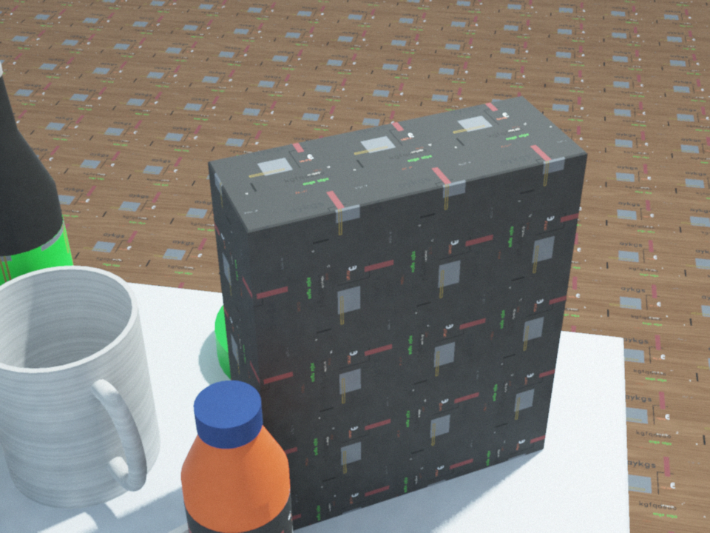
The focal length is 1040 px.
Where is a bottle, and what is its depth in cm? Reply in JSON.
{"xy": [234, 466], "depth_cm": 46.3}
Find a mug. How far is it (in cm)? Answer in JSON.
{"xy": [75, 398], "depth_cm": 54.7}
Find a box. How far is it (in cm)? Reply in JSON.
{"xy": [399, 296], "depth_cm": 51.0}
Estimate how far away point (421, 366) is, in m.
0.545
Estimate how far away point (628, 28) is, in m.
3.096
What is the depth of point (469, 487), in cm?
60.6
